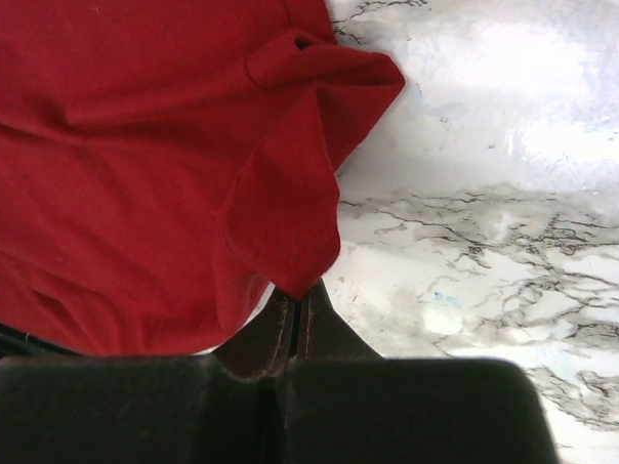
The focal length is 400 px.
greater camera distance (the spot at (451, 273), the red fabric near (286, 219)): The spot at (451, 273)
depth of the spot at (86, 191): 0.25 m
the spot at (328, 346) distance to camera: 0.08 m
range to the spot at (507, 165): 0.16 m
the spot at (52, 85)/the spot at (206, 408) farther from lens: The spot at (52, 85)
